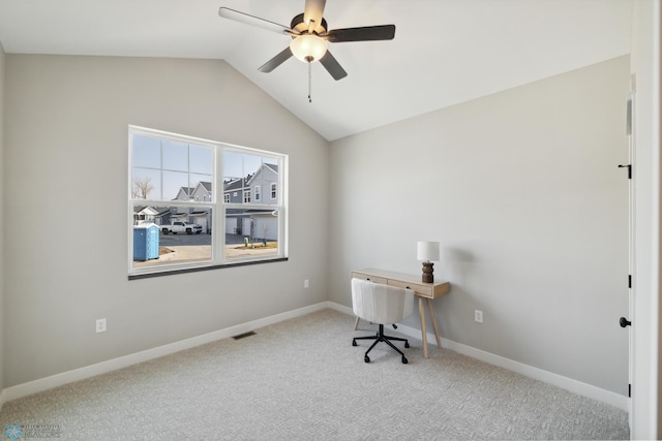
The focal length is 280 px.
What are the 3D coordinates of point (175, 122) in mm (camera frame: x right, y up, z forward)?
(-1696, 1070, 3102)

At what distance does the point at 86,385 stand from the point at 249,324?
5.32 ft

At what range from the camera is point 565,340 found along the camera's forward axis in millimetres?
2447

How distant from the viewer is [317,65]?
3080 mm

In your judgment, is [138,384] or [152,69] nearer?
[138,384]

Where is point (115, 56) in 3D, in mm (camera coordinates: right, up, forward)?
(-2051, 1564, 2707)

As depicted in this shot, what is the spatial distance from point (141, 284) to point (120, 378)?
33.0 inches

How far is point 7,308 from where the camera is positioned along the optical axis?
2.26 meters

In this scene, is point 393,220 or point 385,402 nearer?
point 385,402

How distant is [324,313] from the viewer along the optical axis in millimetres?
4336

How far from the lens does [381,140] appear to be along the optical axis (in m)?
3.88

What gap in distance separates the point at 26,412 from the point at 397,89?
4.27 metres

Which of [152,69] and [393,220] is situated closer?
[152,69]

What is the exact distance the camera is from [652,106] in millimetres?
745

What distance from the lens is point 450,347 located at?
318cm

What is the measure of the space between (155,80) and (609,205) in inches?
169

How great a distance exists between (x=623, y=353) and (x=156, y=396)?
12.1 feet

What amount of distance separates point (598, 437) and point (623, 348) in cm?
73

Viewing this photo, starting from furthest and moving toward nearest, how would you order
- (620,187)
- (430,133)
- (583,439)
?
(430,133)
(620,187)
(583,439)

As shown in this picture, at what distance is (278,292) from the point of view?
4.02m

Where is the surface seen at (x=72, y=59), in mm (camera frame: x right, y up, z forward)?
(-2271, 1420, 2506)

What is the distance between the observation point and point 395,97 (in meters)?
3.28

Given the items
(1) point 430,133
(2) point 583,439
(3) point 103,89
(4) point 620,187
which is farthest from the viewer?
(1) point 430,133
